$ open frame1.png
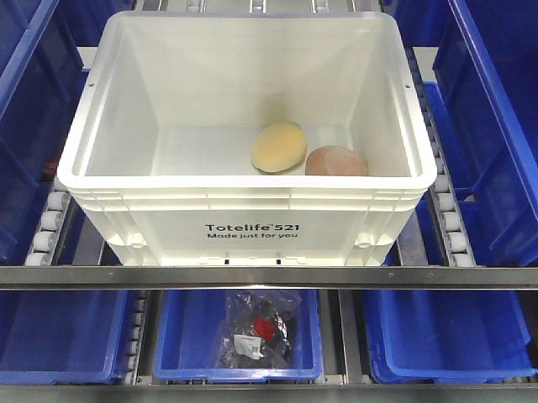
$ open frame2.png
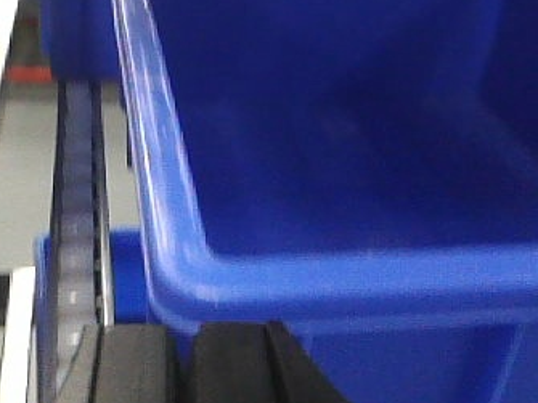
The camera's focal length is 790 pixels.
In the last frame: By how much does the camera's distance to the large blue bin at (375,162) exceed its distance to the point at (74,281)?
Approximately 0.178m.
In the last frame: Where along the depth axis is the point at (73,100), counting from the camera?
Approximately 0.688m.
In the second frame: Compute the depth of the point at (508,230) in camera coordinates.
Approximately 0.584m.
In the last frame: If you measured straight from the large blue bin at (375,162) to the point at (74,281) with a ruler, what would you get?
Approximately 0.279m.
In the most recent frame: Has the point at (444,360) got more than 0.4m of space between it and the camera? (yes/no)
No.
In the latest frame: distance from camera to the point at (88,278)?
Approximately 0.479m.
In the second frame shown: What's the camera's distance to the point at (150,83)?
Approximately 0.352m.
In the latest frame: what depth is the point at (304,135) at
Approximately 0.677m.
